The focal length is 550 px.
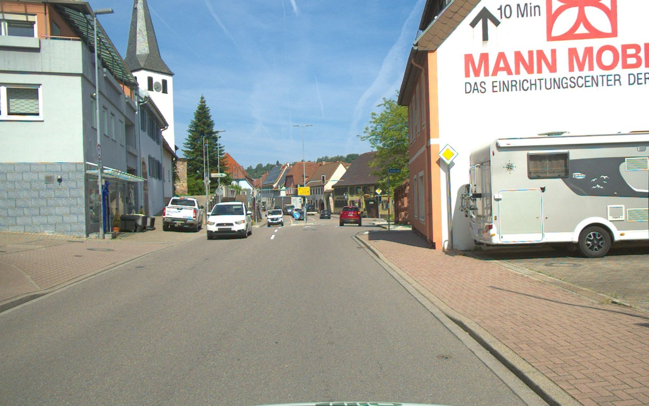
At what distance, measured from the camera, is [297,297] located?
29.0 feet

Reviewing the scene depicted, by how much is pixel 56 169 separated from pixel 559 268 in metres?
17.3

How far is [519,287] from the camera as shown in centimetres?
903

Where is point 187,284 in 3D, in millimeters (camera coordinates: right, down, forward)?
(-2744, 1554, 10524)

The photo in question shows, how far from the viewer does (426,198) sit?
55.7 ft

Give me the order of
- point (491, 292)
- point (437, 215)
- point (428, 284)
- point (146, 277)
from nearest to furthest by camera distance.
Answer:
point (491, 292) → point (428, 284) → point (146, 277) → point (437, 215)

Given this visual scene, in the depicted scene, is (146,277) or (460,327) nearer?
(460,327)

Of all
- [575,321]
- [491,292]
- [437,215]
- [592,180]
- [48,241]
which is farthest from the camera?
[48,241]

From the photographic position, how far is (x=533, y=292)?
8.54 meters

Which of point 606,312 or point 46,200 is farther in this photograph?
point 46,200

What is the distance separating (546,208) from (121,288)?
978 cm

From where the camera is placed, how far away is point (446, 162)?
53.2 feet

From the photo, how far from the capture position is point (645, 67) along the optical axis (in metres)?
15.8

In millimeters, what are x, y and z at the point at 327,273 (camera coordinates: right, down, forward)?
(-44, 1528, 11922)

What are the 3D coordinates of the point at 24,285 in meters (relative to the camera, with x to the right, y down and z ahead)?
(-6.02, 1.61, 10.76)

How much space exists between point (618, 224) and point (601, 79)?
194 inches

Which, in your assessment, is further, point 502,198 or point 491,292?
point 502,198

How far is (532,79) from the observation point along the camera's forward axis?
15086 millimetres

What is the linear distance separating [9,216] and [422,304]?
17.1m

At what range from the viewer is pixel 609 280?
30.4 ft

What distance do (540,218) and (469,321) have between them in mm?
6469

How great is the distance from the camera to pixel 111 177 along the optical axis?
74.0 feet

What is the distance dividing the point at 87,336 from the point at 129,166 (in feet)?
84.6
